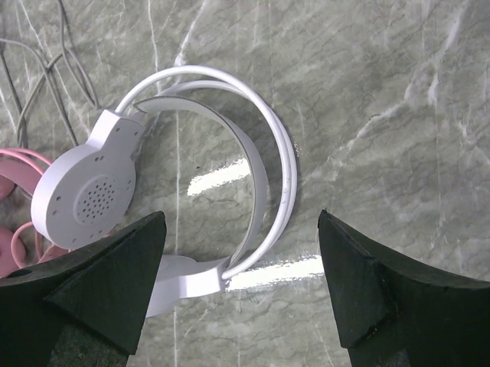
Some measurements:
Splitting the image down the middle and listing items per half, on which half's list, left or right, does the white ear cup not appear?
Right
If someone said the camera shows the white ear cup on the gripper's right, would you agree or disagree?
Disagree
